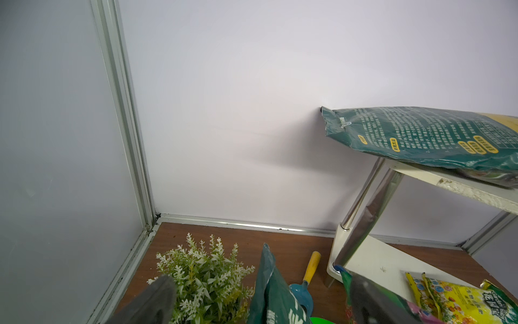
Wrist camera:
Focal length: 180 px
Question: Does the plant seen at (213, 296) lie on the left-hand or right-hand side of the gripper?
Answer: Left

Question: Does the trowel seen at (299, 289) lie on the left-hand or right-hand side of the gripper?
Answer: Right

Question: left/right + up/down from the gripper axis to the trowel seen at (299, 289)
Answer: Right by 9.6 cm, then down by 33.5 cm

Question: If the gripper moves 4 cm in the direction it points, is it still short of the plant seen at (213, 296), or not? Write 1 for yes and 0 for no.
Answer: 1

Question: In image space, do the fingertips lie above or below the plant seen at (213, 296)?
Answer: Above

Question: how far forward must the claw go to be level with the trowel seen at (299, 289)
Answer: About 20.1 cm

